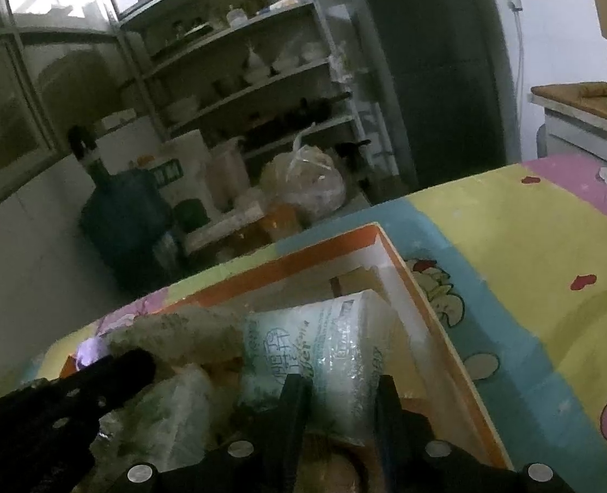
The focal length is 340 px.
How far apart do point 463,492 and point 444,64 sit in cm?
183.9

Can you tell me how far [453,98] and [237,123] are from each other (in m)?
1.23

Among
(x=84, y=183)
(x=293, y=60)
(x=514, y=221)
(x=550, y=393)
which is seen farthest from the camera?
(x=293, y=60)

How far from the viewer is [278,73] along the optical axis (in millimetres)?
1626

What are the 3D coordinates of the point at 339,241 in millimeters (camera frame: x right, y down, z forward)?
(24, -3, 224)

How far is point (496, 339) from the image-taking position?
0.15 meters

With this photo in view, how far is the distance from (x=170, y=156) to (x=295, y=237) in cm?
101.8

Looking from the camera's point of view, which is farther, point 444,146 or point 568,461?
point 444,146

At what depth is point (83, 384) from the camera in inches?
4.34

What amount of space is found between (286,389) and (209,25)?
188.0cm

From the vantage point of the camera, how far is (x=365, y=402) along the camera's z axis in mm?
101

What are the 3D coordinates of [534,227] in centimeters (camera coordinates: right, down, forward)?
(16.7, -2.0, 20.3)

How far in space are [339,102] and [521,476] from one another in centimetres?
196.5

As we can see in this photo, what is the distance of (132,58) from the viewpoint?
1585mm

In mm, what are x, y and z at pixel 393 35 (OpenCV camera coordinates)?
(390, -1043, 1353)

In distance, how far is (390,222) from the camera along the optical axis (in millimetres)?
280

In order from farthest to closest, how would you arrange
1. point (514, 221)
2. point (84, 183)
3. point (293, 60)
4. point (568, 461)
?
point (293, 60) → point (84, 183) → point (514, 221) → point (568, 461)

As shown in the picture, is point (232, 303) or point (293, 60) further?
point (293, 60)

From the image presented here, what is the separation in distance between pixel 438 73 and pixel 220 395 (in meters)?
1.79

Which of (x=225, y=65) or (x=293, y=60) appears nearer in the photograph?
(x=293, y=60)

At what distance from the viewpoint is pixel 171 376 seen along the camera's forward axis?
0.453ft

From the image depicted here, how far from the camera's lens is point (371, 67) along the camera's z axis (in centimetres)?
171.2

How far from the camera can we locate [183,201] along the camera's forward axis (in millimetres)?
1187
